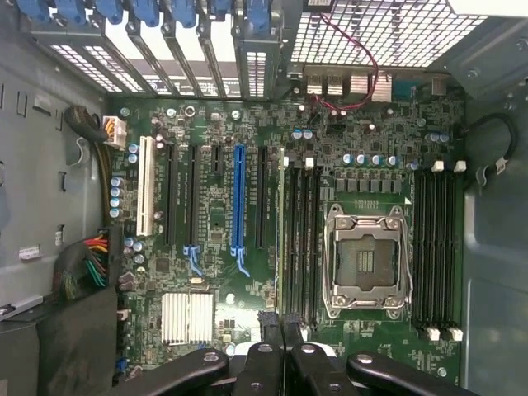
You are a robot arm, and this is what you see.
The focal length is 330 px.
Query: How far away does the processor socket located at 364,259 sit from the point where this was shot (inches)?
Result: 11.6 inches
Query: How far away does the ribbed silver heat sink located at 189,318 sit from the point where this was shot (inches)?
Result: 11.2 inches
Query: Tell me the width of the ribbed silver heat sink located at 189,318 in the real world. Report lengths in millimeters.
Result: 45 millimeters
